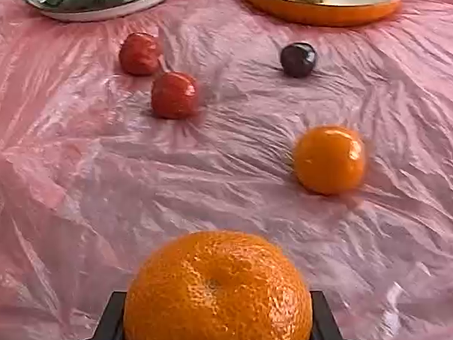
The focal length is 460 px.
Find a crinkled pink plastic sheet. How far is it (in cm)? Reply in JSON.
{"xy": [31, 220], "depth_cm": 23.9}
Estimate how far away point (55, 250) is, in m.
0.225
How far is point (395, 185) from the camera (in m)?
0.249
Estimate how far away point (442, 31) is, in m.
0.377
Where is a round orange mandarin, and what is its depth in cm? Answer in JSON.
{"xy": [219, 321], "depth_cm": 9.2}
